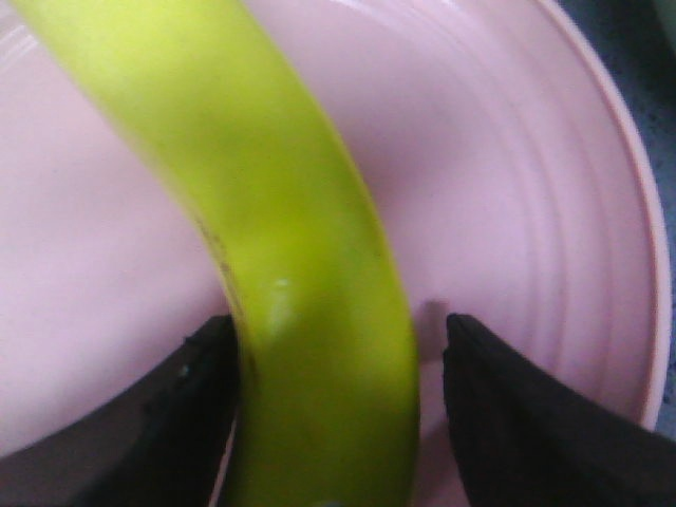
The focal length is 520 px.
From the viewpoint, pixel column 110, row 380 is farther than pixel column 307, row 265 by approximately three centimetres.
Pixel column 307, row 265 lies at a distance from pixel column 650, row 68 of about eleven centimetres.
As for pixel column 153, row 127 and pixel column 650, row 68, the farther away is pixel column 650, row 68.
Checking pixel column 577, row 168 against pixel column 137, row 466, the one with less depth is pixel column 137, row 466.
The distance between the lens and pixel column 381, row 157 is fourteen centimetres.
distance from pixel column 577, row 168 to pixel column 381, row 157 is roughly five centimetres
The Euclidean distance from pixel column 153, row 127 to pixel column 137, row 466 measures six centimetres.
